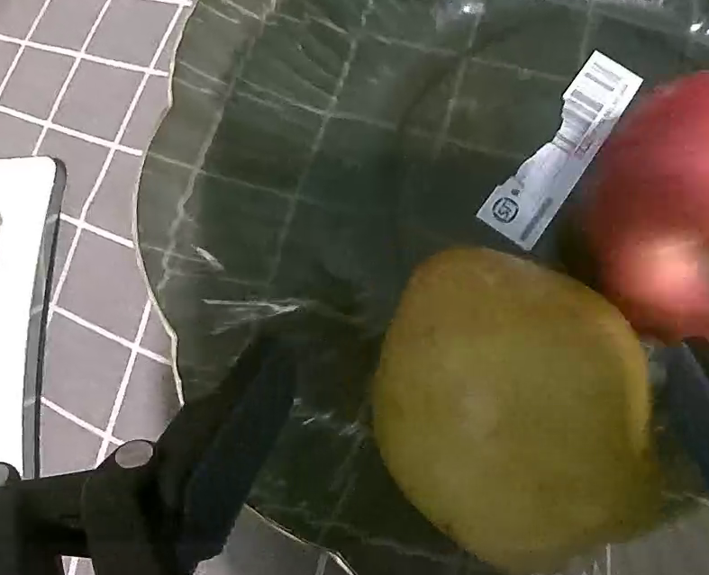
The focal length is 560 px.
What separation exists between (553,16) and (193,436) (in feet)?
0.56

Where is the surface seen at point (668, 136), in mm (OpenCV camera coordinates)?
(68, -32, 103)

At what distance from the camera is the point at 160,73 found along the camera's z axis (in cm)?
19.4

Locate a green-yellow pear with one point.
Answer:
[518,413]

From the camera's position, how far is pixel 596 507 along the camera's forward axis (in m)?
0.09

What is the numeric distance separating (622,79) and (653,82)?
0.01 metres

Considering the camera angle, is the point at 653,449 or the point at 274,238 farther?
the point at 274,238

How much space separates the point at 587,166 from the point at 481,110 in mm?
39

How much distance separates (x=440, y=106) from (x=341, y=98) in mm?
32

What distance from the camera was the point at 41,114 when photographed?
200 millimetres

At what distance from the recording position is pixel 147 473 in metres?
0.08

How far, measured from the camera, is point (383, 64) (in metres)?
0.17

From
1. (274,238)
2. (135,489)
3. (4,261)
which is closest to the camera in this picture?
(135,489)

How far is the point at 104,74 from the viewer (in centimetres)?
19.8

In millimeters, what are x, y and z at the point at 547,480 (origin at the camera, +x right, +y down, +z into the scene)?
(33, 36, 92)

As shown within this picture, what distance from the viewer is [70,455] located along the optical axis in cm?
16.8

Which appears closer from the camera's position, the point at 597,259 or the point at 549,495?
the point at 549,495

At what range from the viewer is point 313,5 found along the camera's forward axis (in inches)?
6.35
